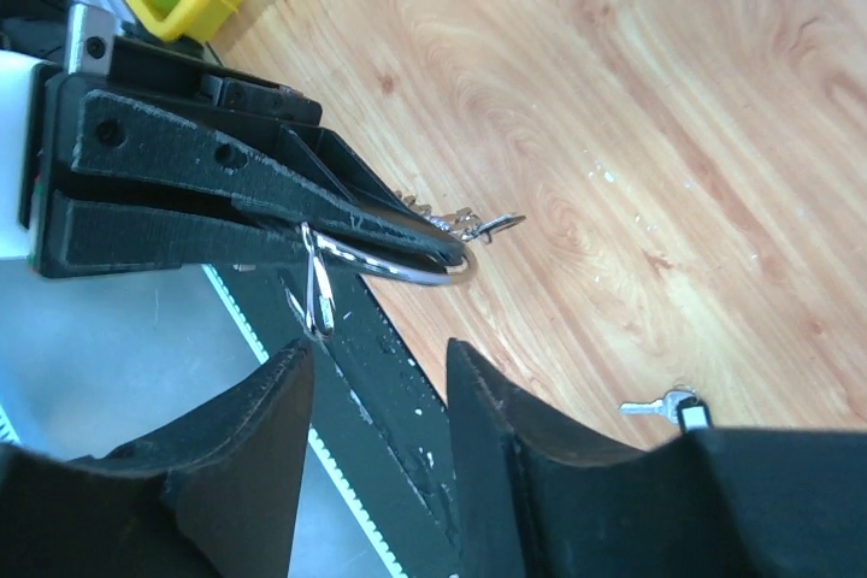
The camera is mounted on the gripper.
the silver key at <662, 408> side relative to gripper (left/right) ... Right
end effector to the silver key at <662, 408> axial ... 4 in
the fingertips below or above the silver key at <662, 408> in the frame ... Above
